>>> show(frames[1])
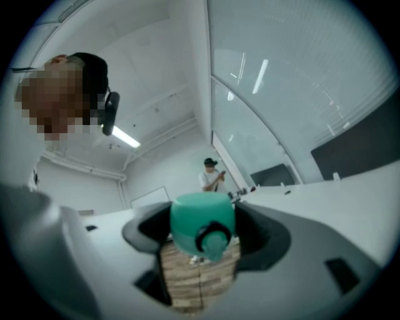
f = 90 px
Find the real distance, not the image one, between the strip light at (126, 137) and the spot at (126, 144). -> roughly 4.0 feet
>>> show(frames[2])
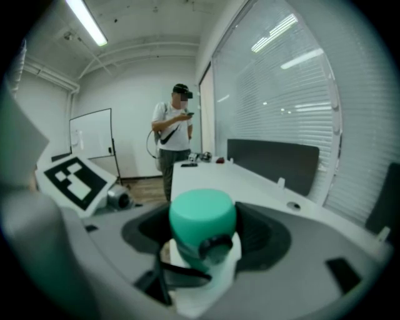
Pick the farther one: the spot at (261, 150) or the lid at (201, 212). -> the spot at (261, 150)
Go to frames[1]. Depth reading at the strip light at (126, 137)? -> roughly 6.3 feet
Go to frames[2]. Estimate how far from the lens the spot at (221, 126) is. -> roughly 3.9 feet
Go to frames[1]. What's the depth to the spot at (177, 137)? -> roughly 12.1 feet
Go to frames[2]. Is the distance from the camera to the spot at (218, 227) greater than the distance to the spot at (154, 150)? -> no
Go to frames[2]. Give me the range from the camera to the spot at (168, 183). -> roughly 3.9 feet
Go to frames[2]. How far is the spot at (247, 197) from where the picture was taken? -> roughly 1.4 feet
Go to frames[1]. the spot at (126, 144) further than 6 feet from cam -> yes
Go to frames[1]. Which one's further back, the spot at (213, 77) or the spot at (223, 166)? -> the spot at (223, 166)
